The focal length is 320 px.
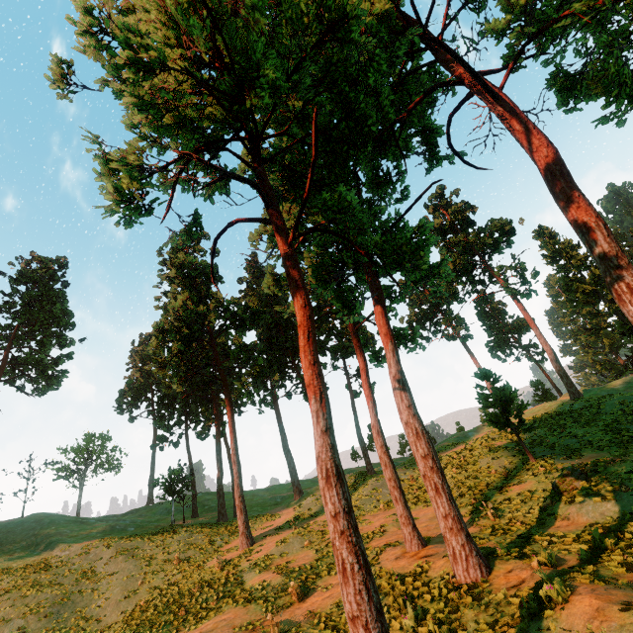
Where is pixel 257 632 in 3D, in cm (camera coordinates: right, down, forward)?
(-221, 1189, 1191)

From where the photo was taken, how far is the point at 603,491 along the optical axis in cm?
1230

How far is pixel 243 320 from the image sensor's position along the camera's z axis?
29.2 metres

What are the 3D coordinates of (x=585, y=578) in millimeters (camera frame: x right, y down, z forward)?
(6294, 6131, 7418)

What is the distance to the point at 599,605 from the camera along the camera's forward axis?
20.1ft

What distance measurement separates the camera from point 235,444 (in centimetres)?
2658

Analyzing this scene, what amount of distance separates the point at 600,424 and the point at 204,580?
28704mm

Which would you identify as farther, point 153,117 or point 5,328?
point 5,328

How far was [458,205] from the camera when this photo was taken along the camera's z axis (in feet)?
136

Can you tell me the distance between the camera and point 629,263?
24.8 ft

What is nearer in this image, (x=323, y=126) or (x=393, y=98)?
(x=323, y=126)

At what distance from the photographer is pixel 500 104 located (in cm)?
980

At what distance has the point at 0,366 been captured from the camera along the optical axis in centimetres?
3719

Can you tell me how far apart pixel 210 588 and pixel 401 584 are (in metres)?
12.2

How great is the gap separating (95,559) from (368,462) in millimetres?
24682

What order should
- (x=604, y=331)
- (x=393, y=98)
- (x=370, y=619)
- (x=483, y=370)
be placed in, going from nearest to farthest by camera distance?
(x=370, y=619), (x=393, y=98), (x=483, y=370), (x=604, y=331)

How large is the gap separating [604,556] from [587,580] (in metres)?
2.55

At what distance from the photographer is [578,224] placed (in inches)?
324

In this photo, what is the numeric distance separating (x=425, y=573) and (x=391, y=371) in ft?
22.6

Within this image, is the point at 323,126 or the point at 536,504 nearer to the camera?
the point at 323,126

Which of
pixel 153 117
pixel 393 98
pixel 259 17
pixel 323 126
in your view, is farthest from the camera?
pixel 393 98

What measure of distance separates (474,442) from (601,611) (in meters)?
25.0

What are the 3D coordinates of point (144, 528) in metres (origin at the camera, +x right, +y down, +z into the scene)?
(-17.47, 21.60, 32.22)
